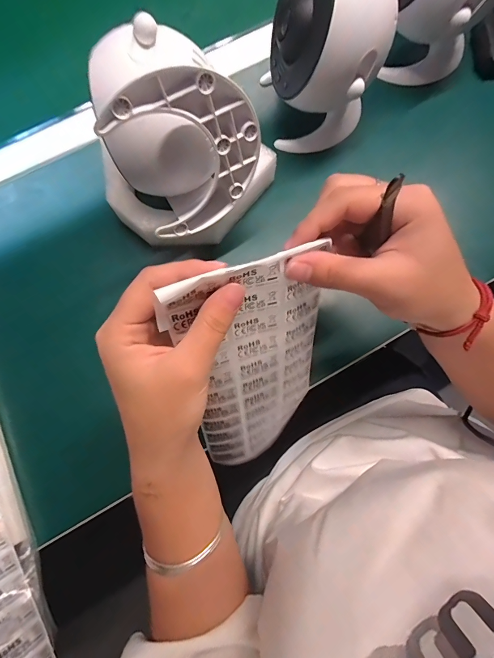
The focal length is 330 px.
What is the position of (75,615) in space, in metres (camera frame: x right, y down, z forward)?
(-0.401, 0.672, 0.776)

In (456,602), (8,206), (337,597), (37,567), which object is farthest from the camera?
(8,206)

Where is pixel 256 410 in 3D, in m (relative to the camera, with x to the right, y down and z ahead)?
(0.008, 0.066, 0.271)

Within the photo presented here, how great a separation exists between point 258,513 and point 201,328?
0.298 meters

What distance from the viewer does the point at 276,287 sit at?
0.194 m

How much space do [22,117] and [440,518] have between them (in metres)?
1.317

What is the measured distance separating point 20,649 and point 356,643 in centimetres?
25.0

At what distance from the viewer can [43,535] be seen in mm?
284

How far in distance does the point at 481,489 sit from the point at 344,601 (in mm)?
113

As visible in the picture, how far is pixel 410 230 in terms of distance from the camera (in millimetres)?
178

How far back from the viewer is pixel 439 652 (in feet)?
0.516

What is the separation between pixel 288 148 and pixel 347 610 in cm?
39.1

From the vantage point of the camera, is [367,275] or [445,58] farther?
[445,58]

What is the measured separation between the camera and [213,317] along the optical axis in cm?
17.8

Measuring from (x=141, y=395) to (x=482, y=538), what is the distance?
216 mm

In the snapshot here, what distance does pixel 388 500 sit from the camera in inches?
9.47

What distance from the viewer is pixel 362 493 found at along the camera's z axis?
0.842 feet

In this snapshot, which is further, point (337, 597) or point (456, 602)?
point (337, 597)

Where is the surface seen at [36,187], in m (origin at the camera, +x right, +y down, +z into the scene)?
(-0.224, -0.151, 0.352)

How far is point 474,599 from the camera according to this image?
16.8 centimetres

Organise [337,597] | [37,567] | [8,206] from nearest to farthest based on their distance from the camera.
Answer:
1. [337,597]
2. [37,567]
3. [8,206]

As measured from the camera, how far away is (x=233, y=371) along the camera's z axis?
230mm

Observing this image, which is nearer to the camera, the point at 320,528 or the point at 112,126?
the point at 112,126
